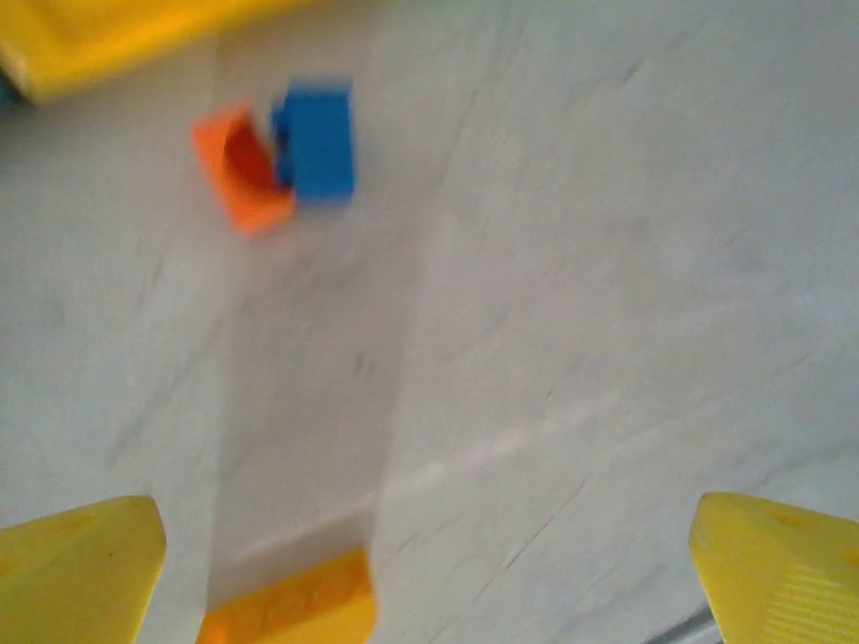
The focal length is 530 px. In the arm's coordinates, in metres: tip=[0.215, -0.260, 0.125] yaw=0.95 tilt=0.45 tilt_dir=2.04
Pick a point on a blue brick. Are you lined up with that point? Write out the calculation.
Blue brick: at (316, 141)
Spot straight below the gripper: (360, 401)
Gap right in the image ~ -0.016 m
Gap up in the image ~ 0.087 m
Image right, in the arm's axes = (cos(yaw), sin(yaw)) = (cos(0.95), sin(0.95)) = (0.582, 0.813)
Image up, in the arm's axes = (-sin(yaw), cos(yaw)) = (-0.813, 0.582)
Move = gap right * image right + gap up * image up = -0.016 * (0.582, 0.813) + 0.087 * (-0.813, 0.582) = (-0.080, 0.038) m
Target = tip + move = (0.215, -0.260) + (-0.080, 0.038) = (0.135, -0.222) m
Distance to move = sqrt((-0.080)**2 + 0.038**2) = 0.089 m
Lined up (within 0.02 m)? 0.089 >= 0.02, so no
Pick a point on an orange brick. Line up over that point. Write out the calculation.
Orange brick: at (242, 168)
Spot straight below the gripper: (360, 401)
Gap right in the image ~ -0.037 m
Gap up in the image ~ 0.079 m
Image right, in the arm's axes = (cos(yaw), sin(yaw)) = (cos(0.95), sin(0.95)) = (0.582, 0.813)
Image up, in the arm's axes = (-sin(yaw), cos(yaw)) = (-0.813, 0.582)
Move = gap right * image right + gap up * image up = -0.037 * (0.582, 0.813) + 0.079 * (-0.813, 0.582) = (-0.086, 0.016) m
Target = tip + move = (0.215, -0.260) + (-0.086, 0.016) = (0.129, -0.244) m
Distance to move = sqrt((-0.086)**2 + 0.016**2) = 0.087 m
Already lined up (within 0.02 m)? 0.087 >= 0.02, so no
